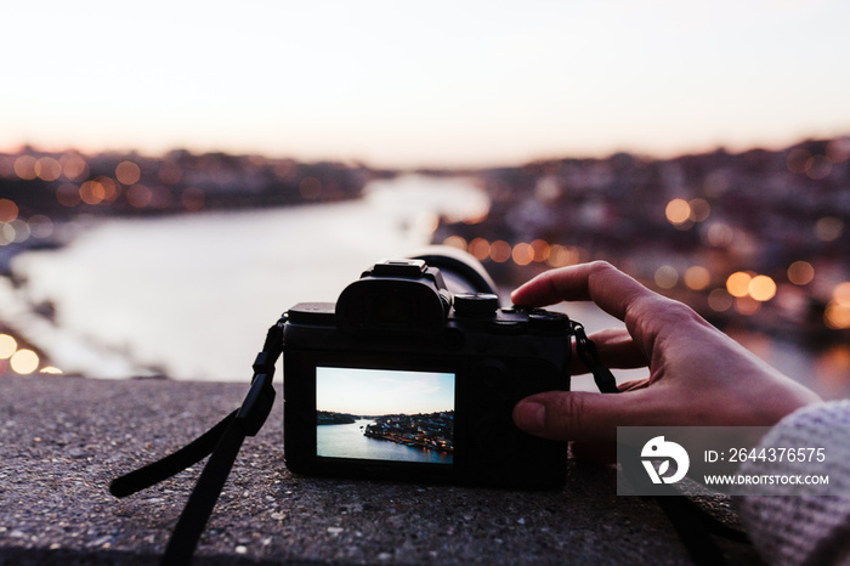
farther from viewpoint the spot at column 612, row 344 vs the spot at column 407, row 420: the spot at column 612, row 344
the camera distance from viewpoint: 29 cm
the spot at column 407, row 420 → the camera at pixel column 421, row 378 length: 2 cm
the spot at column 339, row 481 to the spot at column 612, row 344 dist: 15 cm
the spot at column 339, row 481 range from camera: 31 cm
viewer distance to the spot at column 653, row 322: 28 cm
